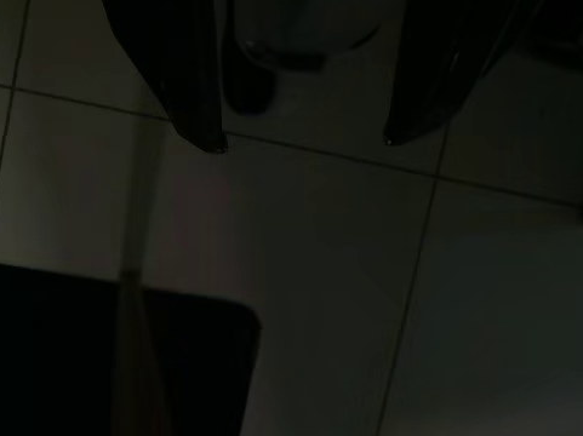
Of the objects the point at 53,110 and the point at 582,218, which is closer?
the point at 53,110

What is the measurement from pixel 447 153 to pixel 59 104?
55.2 centimetres

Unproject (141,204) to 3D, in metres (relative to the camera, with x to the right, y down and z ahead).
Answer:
(-0.209, -0.019, 0.656)

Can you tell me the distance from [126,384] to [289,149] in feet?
1.244

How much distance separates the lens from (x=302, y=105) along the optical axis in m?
0.663

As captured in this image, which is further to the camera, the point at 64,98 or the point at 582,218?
the point at 582,218

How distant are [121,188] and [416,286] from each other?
45.6cm

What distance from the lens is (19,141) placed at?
2.037ft

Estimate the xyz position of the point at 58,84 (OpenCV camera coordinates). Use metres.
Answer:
(-0.311, -0.179, 0.617)

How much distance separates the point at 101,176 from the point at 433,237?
0.490m

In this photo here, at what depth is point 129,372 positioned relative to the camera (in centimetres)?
43.5

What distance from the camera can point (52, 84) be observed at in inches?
24.25

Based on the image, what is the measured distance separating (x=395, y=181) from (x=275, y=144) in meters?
0.185

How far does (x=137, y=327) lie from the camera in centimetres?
51.9

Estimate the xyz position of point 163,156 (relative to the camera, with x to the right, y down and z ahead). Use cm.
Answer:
(-17.7, -8.4, 65.0)

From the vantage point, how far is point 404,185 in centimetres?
71.1

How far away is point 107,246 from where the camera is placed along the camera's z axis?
2.160ft

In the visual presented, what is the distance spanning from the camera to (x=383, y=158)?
698 millimetres

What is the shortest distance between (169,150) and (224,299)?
22.7 cm

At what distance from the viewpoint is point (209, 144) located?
0.336 feet
